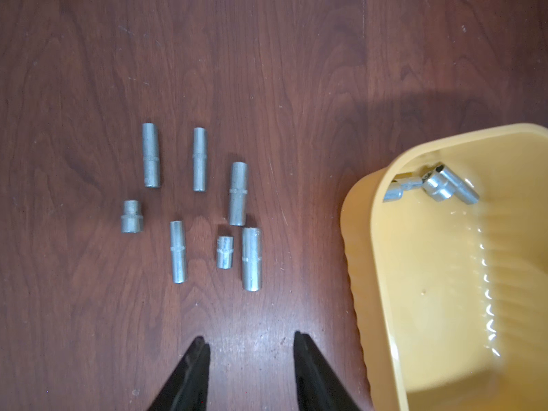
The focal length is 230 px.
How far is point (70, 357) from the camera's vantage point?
0.555 ft

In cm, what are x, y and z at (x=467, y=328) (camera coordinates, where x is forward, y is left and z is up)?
(24.2, -18.9, -11.4)

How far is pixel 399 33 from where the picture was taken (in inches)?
9.05

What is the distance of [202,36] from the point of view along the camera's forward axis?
0.624 ft

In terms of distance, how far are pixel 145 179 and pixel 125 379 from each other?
15.4 cm

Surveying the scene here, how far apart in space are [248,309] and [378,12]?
28.2 cm

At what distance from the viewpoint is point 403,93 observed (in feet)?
0.758

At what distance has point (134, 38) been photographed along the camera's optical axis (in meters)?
0.178

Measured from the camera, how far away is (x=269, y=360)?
204mm

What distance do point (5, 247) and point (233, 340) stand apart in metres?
0.192

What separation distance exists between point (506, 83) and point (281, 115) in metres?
0.238

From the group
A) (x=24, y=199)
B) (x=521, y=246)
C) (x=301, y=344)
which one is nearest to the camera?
(x=301, y=344)

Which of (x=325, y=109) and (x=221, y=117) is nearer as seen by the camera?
(x=221, y=117)

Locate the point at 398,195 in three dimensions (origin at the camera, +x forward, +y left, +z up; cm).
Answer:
(21.8, -11.1, 0.8)

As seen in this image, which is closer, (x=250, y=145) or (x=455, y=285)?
(x=250, y=145)

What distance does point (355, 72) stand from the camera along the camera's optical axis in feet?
0.723

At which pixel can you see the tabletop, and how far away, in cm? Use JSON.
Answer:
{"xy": [37, 143], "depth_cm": 16.4}

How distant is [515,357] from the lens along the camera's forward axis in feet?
0.777
